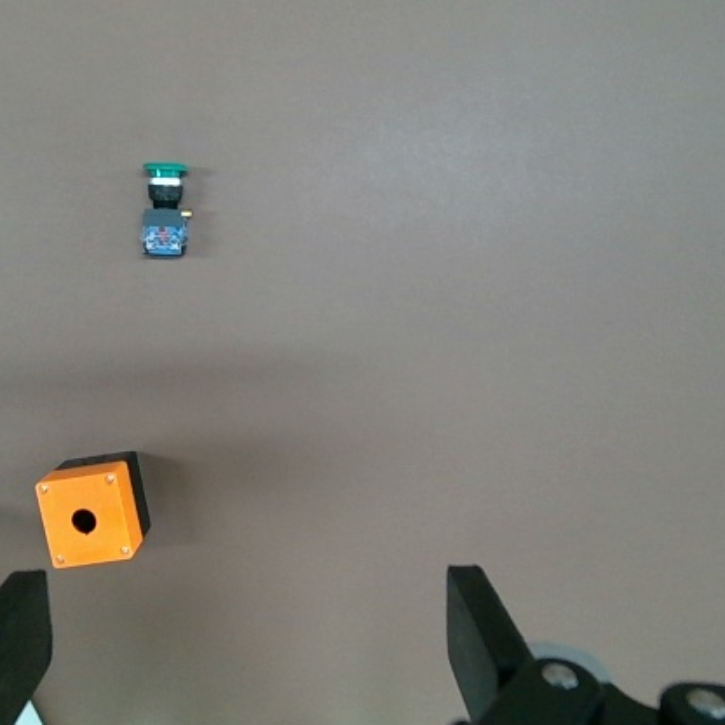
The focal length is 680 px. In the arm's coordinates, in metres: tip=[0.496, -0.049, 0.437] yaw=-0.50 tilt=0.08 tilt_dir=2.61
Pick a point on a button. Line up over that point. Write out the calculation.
Button: at (164, 215)
Going straight down, the gripper lands at: (316, 344)
Error right in the image ≈ -0.126 m
Error up in the image ≈ 0.114 m
Image right, in the arm's axes = (cos(yaw), sin(yaw)) = (cos(-0.50), sin(-0.50)) = (0.878, -0.479)
Image up, in the arm's axes = (-sin(yaw), cos(yaw)) = (0.479, 0.878)
Move = error right × image right + error up × image up = -0.126 × (0.878, -0.479) + 0.114 × (0.479, 0.878) = (-0.056, 0.160) m
Goal = tip + move = (0.496, -0.049) + (-0.056, 0.160) = (0.440, 0.111) m
Distance to move = √((-0.056)² + 0.160²) = 0.170 m
Lined up before moving (within 0.02 m)? 0.170 ≥ 0.02, so no
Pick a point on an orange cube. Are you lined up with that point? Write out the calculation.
Orange cube: at (93, 511)
Going straight down, the gripper lands at: (316, 344)
Error right in the image ≈ -0.186 m
Error up in the image ≈ -0.133 m
Image right, in the arm's axes = (cos(yaw), sin(yaw)) = (cos(-0.50), sin(-0.50)) = (0.878, -0.479)
Image up, in the arm's axes = (-sin(yaw), cos(yaw)) = (0.479, 0.878)
Move = error right × image right + error up × image up = -0.186 × (0.878, -0.479) + (-0.133) × (0.479, 0.878) = (-0.227, -0.028) m
Goal = tip + move = (0.496, -0.049) + (-0.227, -0.028) = (0.269, -0.077) m
Distance to move = √((-0.227)² + (-0.028)²) = 0.229 m
Lined up (within 0.02 m)? 0.229 ≥ 0.02, so no
